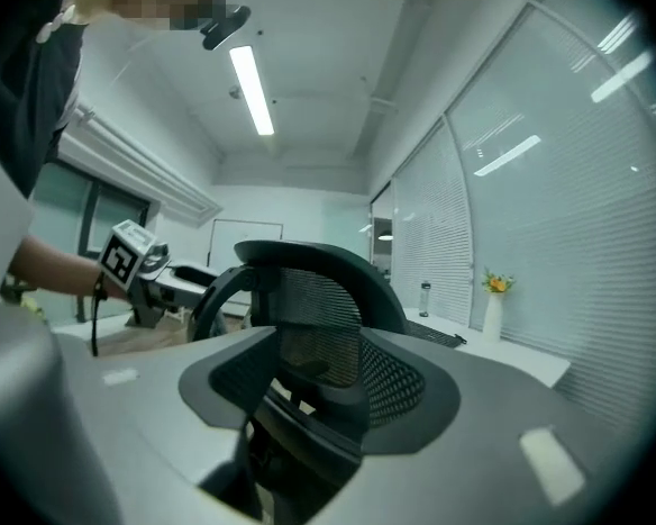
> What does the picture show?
A fisheye view of an office room with a black mesh chair, a person holding a device with a square black-and-white marker on the left, and a vase of flowers by a glass partition on the right.
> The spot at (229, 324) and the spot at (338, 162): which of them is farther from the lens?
It would be the spot at (338, 162).
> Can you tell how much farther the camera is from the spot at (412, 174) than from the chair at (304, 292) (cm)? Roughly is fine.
By about 133 centimetres.
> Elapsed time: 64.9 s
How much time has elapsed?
64.9 s
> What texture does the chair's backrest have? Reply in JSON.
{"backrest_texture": "mesh"}
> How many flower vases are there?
There is one flower vase.
